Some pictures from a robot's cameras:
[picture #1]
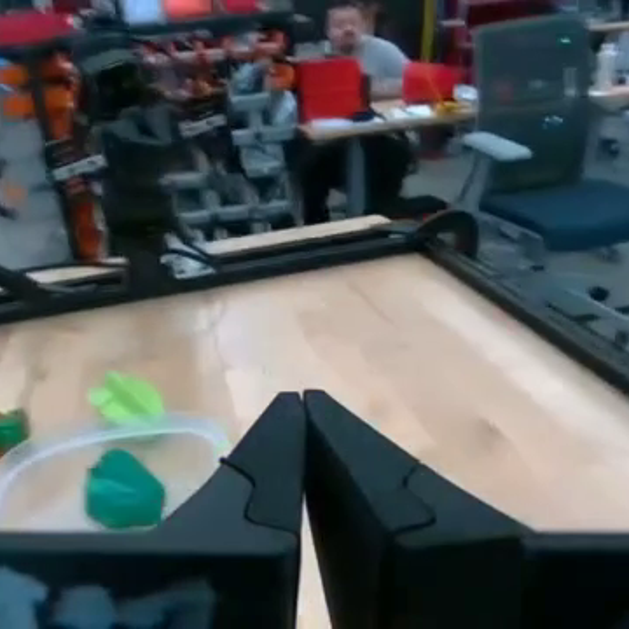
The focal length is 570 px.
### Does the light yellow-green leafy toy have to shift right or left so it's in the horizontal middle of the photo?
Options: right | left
right

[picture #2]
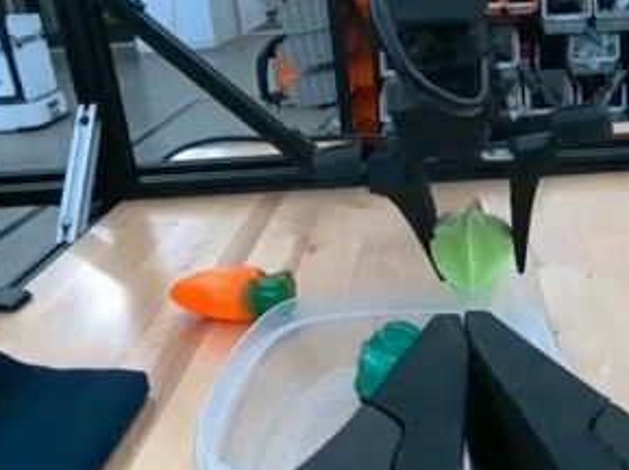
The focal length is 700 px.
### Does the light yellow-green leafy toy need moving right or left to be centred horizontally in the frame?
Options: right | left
left

